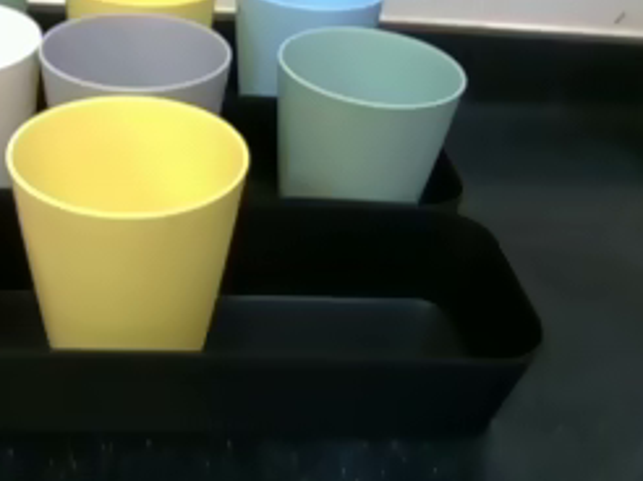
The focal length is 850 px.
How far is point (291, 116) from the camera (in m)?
0.331
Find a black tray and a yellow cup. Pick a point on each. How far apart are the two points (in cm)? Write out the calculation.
Black tray: at (362, 322), depth ≈ 33.9 cm
Yellow cup: at (129, 163), depth ≈ 29.4 cm
Difference across the image ≈ 10.6 cm
Depth difference = 33.9 - 29.4 = 4.5 cm
Total distance = sqrt(difference across the image^2 + depth difference^2) = sqrt(10.6^2 + 4.5^2) = 11.5 cm
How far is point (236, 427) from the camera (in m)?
0.284
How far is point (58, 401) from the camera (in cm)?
27.3
